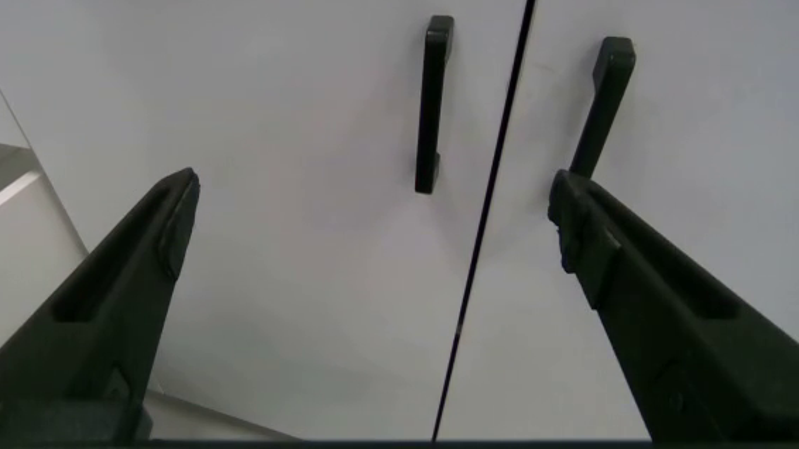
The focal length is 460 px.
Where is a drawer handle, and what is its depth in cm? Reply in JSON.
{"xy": [439, 33], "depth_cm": 21.5}
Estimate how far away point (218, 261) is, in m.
0.423
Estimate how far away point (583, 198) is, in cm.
11.1
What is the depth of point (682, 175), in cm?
24.4
